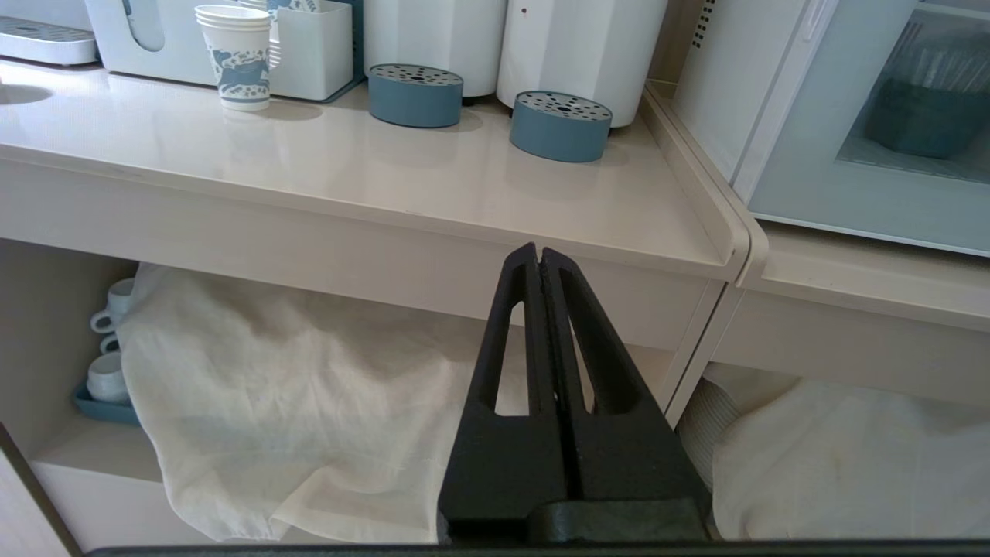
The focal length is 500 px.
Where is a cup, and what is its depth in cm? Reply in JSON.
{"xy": [104, 319], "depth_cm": 78.8}
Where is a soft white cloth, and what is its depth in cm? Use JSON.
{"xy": [297, 385], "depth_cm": 69.7}
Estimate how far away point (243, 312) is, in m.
0.737
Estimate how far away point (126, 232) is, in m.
0.466
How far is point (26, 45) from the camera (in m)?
0.602
